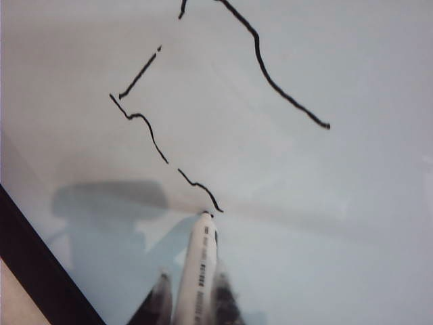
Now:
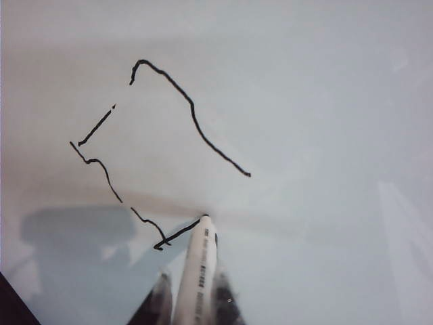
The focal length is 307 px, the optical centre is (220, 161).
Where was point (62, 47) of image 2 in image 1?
out of view
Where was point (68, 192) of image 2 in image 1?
[109, 152]
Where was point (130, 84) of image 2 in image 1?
[179, 18]
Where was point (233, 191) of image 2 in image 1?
[305, 148]
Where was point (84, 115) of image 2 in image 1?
[126, 62]
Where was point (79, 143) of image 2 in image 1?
[120, 96]
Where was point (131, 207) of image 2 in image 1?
[178, 169]
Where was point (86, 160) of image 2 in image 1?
[128, 116]
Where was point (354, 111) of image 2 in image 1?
out of view
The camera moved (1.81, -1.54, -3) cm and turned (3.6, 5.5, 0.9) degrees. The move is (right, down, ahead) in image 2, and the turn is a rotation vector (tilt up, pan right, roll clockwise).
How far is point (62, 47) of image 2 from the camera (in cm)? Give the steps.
Match in image 1: out of view, so can't triangulate
Depth by eye ≈ 20.2 cm
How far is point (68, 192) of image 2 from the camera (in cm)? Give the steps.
Match in image 1: (109, 152)
Lens distortion: small
With the camera's turn undone = (109, 152) rotated by (-3.6, -5.5, -0.9) degrees = (74, 173)
Disparity in y = 173 - 192 = -19 px
Pixels from centre = 173 - 161 = 12 px
Depth = (focal length · move down - pixels from centre · move ahead) / disparity = (307 · (-1.54) - 12 · (-3)) / (-19) = (-472.78 - (-36)) / (-19) = -436.78 / (-19) = 23.0 cm
